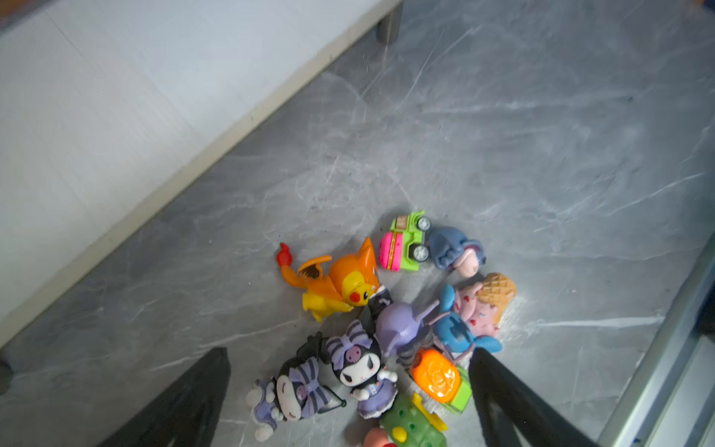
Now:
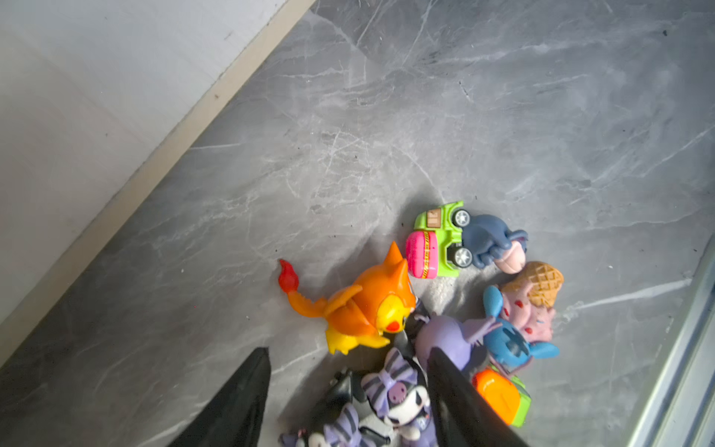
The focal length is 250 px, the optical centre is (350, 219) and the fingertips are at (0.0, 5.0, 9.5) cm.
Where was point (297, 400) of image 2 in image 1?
[276, 358]
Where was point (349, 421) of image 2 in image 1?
[310, 368]
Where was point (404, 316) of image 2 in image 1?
[367, 293]
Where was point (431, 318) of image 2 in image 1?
[392, 302]
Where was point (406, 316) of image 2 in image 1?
[370, 295]
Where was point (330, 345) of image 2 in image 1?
[304, 304]
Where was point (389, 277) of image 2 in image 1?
[357, 258]
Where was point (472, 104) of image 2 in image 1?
[449, 144]
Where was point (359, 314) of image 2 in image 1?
[329, 282]
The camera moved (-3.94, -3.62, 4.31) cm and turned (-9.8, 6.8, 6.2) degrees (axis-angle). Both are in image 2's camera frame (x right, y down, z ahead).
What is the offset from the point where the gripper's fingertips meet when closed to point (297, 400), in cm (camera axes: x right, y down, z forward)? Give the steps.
In image 1: (276, 358)
Lens distortion: small
With the camera's turn undone = (276, 358) rotated by (9.8, -6.8, -6.2) degrees = (263, 319)
Shift in y = 319 - 400 = -81 px
Pixels from centre = 319 - 219 = 100 px
Depth = (focal length · move down - pixels from centre · move ahead) / shift = (250 · (-3.62) - 100 · 4.31) / (-81) = (-905 - 431) / (-81) = -1336 / (-81) = 16.5 cm
Right of the camera ≈ -3.4 cm
Down from the camera ≈ 11.2 cm
Offset = (right, down, depth) - fingertips = (-3.4, 11.2, 16.5) - (0.0, 5.0, 9.5) = (-3.4, 6.2, 7.0) cm
Between the fingers? no
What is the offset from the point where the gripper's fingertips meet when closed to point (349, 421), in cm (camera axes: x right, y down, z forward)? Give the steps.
In image 1: (310, 368)
Lens distortion: small
With the camera's turn undone = (310, 368) rotated by (9.8, -6.8, -6.2) degrees = (297, 322)
Shift in y = 322 - 421 = -99 px
Pixels from centre = 322 - 219 = 103 px
Depth = (focal length · move down - pixels from centre · move ahead) / shift = (250 · (-3.62) - 103 · 4.31) / (-99) = (-905 - 443.93) / (-99) = -1348.93 / (-99) = 13.6 cm
Right of the camera ≈ 0.0 cm
Down from the camera ≈ 10.3 cm
Offset = (right, down, depth) - fingertips = (0.0, 10.3, 13.6) - (0.0, 5.0, 9.5) = (0.0, 5.3, 4.1) cm
Between the fingers? no
